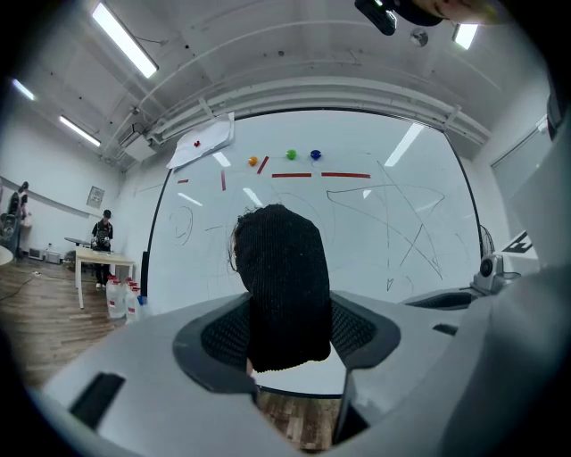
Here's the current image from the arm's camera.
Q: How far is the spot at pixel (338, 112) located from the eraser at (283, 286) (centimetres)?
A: 57.9 centimetres.
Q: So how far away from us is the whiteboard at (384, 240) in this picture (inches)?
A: 10.6 inches.
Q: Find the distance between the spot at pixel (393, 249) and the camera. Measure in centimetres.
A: 26.2 centimetres.
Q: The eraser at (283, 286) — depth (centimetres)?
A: 8.2 centimetres.
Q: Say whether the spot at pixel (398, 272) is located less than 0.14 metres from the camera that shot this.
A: No.
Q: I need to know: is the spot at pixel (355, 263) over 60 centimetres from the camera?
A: No.
